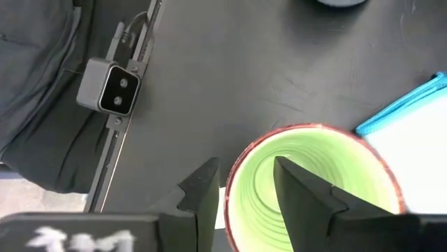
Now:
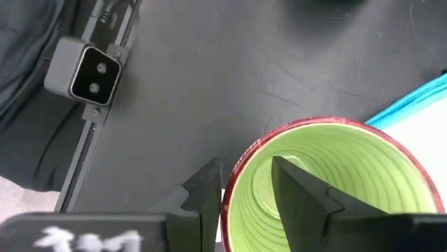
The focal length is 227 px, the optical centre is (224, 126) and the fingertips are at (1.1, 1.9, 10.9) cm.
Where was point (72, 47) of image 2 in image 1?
[99, 67]
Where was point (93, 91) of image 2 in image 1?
[117, 103]
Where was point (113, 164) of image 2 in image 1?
[135, 167]
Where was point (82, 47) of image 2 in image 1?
[108, 67]
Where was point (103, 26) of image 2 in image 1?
[123, 45]
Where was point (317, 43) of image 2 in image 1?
[316, 53]
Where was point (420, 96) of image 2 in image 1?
[410, 100]
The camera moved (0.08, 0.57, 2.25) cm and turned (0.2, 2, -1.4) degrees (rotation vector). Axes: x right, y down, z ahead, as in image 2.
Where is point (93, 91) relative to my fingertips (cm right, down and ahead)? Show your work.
In image 1: (117, 103)
Lens distortion: small
With the camera's turn undone = (117, 103) rotated by (-0.2, -2, 1.4) degrees = (108, 101)
Parallax in x = 108 - 93 = 15 px
Pixels from centre = 108 - 224 = -116 px
Depth = (focal length * move right - pixels from centre * move ahead) / parallax = (227 * 0.08 - (-116) * 2.25) / 15 = (18.16 - (-261)) / 15 = 279.16 / 15 = 18.6 cm
Right of the camera = (x - centre x) * depth / focal length = (93 - 224) * 18.6 / 227 = -10.7 cm
Down from the camera = (y - centre y) * depth / focal length = (91 - 126) * 18.6 / 227 = -2.9 cm
From the fingertips = (right, down, depth) - fingertips = (-10.7, -2.9, 18.6) - (1.1, 1.9, 10.9) = (-11.8, -4.8, 7.7) cm
Would the fingertips close on that exact spot? no
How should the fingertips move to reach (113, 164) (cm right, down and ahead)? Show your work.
In image 1: (135, 167)
Lens distortion: small
With the camera's turn undone = (135, 167) rotated by (-0.2, -2, 1.4) degrees = (125, 166)
Parallax in x = 125 - 113 = 12 px
Pixels from centre = 125 - 224 = -99 px
Depth = (focal length * move right - pixels from centre * move ahead) / parallax = (227 * 0.08 - (-99) * 2.25) / 12 = (18.16 - (-222.75)) / 12 = 240.91 / 12 = 20.1 cm
Right of the camera = (x - centre x) * depth / focal length = (113 - 224) * 20.1 / 227 = -9.8 cm
Down from the camera = (y - centre y) * depth / focal length = (164 - 126) * 20.1 / 227 = 3.4 cm
From the fingertips = (right, down, depth) - fingertips = (-9.8, 3.4, 20.1) - (1.1, 1.9, 10.9) = (-10.9, 1.5, 9.2) cm
Would the fingertips close on that exact spot? no
